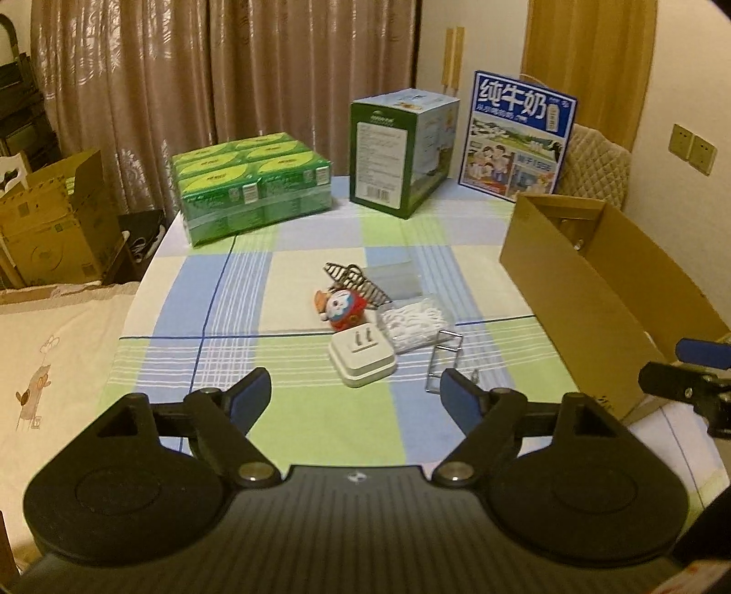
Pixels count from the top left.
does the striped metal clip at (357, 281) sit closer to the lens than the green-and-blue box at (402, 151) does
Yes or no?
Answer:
yes
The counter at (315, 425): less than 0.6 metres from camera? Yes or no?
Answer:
yes
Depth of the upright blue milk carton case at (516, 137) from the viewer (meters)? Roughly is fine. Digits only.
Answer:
0.60
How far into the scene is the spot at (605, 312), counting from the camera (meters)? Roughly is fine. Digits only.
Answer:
0.29
